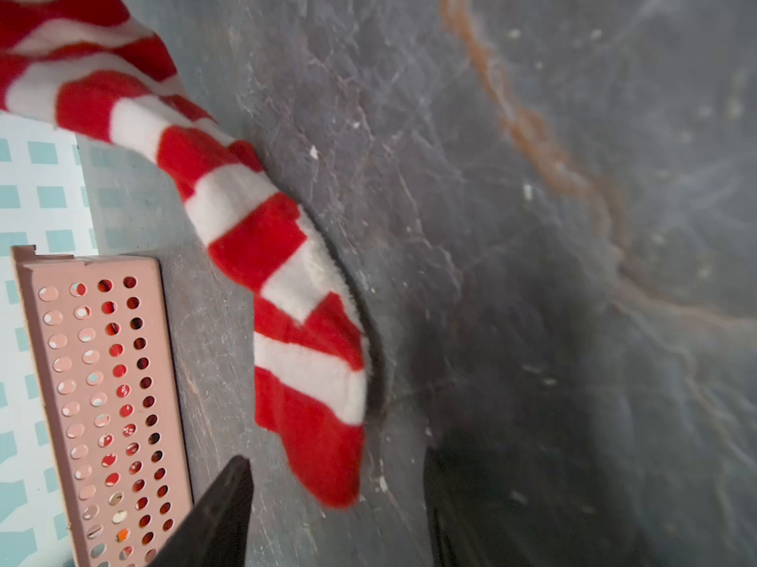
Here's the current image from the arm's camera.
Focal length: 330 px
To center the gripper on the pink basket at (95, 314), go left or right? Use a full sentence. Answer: Aligning the TCP with the pink basket requires a shift to the left.
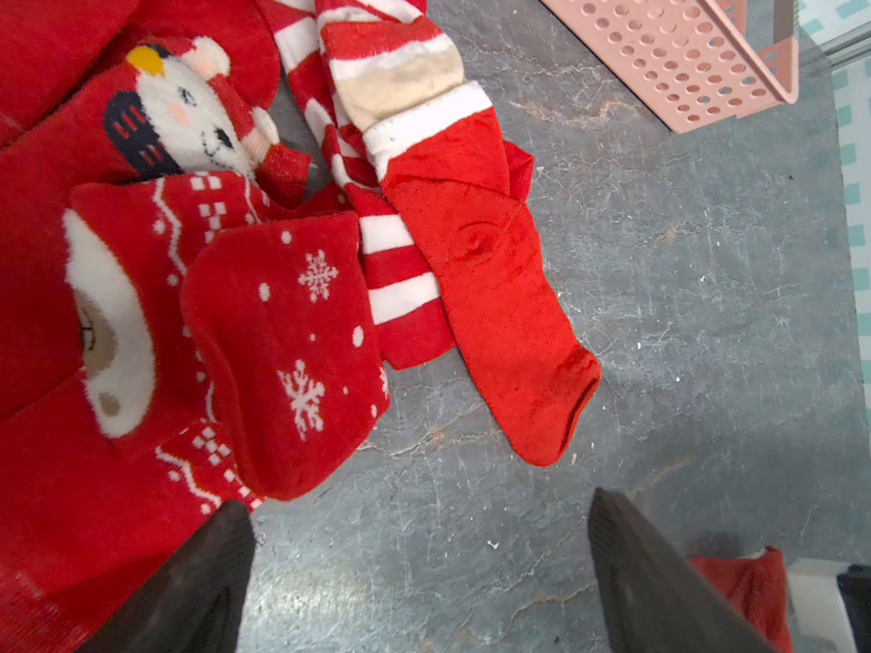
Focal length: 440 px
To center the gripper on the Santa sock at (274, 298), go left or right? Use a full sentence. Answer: Aligning the TCP with the Santa sock at (274, 298) requires a shift to the left.
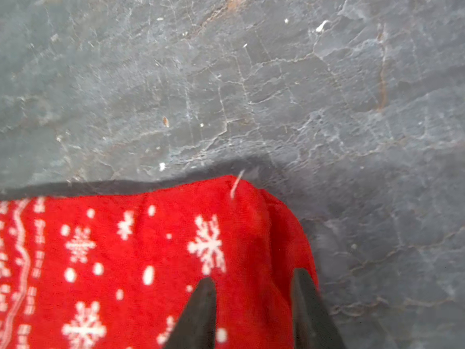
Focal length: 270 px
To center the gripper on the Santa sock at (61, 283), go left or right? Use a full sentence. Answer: Aligning the TCP with the Santa sock at (61, 283) requires a shift to the left.
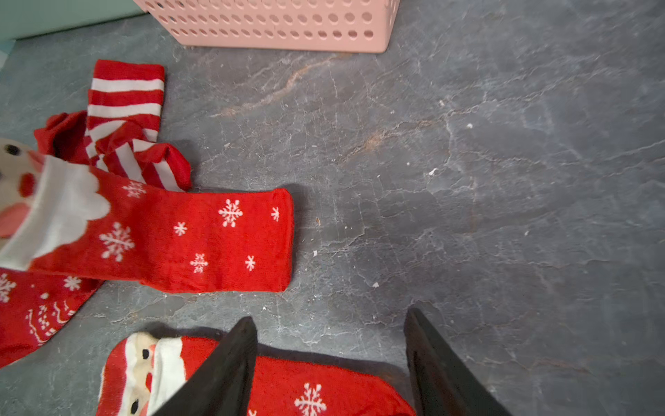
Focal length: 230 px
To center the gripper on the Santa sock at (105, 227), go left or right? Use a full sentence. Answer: Aligning the TCP with the Santa sock at (105, 227) requires a shift to the left.
